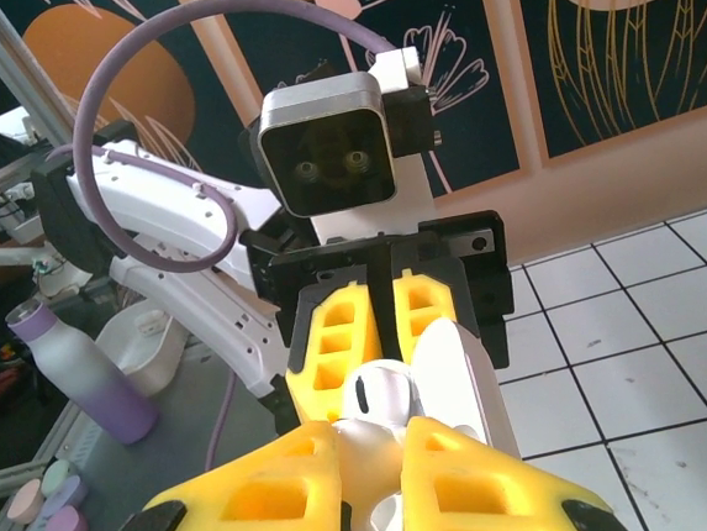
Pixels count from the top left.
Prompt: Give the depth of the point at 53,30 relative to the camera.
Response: 0.620 metres

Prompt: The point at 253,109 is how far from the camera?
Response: 0.671 metres

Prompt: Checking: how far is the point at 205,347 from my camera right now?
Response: 0.855 metres

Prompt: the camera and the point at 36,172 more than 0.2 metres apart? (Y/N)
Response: Y

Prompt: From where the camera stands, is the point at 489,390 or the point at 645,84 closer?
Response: the point at 489,390

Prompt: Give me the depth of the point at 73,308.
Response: 1.269 metres

